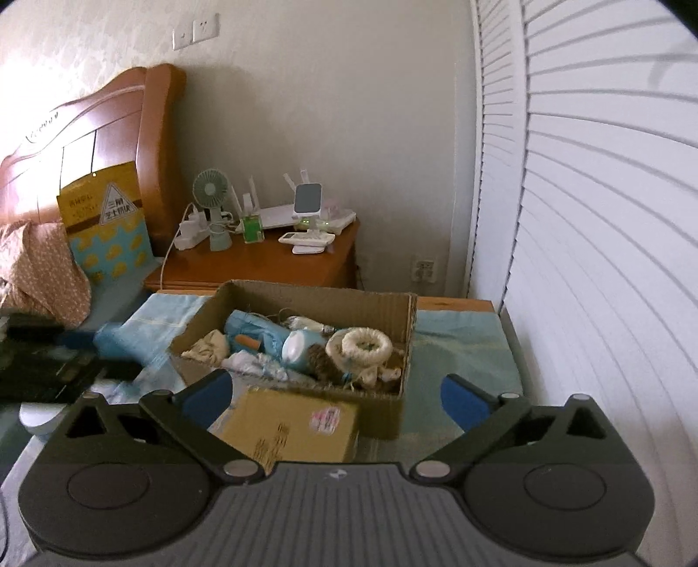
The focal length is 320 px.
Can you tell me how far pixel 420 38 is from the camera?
626 millimetres

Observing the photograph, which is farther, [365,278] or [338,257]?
[365,278]

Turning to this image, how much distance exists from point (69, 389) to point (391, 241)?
0.929m

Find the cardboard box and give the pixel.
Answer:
[405, 322]

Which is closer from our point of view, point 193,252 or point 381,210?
point 193,252

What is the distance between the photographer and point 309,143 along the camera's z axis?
84.7 centimetres

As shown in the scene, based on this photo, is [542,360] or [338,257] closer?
[542,360]

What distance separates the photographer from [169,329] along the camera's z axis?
1.398 ft

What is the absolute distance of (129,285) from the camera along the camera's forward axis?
0.726 meters

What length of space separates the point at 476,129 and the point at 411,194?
0.269 metres

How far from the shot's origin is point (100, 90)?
731 millimetres

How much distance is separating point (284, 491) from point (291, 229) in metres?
0.859

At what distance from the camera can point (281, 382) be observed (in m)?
0.249

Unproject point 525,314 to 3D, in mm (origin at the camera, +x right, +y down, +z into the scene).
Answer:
(229, 17, 347)

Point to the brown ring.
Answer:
(325,364)

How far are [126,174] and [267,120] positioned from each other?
0.431m

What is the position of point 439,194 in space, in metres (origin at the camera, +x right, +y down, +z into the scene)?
(0.290, -0.298, 0.855)

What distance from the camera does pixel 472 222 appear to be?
32.29 inches

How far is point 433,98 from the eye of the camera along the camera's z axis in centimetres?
71.0
